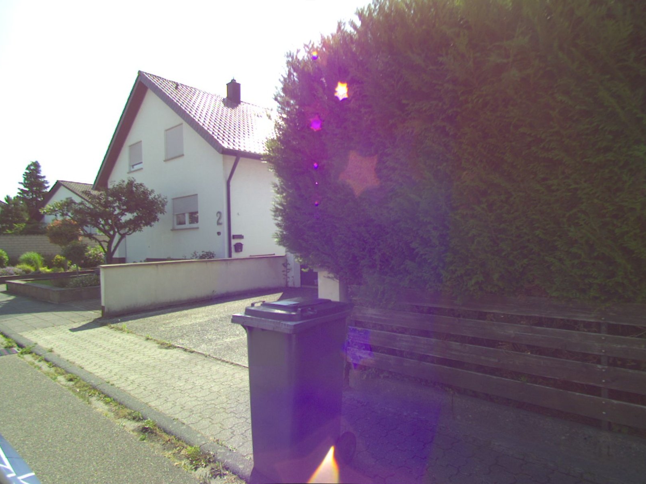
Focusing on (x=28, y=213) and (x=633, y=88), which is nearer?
(x=633, y=88)

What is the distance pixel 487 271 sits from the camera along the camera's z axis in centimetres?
299

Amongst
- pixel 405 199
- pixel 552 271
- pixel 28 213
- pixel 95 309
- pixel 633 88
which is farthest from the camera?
pixel 28 213

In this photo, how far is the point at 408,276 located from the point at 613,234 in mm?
1438

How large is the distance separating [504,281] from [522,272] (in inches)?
5.1

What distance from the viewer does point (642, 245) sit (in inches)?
97.6

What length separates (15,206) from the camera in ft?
123

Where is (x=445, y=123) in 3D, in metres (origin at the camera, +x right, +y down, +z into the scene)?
(0.88, -0.82, 2.90)

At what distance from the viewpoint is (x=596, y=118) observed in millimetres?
2493

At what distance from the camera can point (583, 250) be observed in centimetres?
266

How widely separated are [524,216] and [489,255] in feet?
1.20

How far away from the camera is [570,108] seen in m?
2.55

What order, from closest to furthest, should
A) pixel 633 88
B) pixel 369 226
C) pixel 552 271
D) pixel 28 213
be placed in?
pixel 633 88 < pixel 552 271 < pixel 369 226 < pixel 28 213

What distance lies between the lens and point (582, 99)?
98.8 inches

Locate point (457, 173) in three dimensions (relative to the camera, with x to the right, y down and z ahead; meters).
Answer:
(1.03, -0.51, 3.10)

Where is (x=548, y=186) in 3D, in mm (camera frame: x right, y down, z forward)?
(1511, -366, 2740)

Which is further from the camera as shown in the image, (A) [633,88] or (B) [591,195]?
(B) [591,195]

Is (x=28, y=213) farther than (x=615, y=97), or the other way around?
(x=28, y=213)

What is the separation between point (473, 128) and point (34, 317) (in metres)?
9.32

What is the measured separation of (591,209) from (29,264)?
74.0ft

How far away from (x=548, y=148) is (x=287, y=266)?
30.8 feet

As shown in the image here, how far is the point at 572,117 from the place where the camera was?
2.58 m

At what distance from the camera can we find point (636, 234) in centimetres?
250
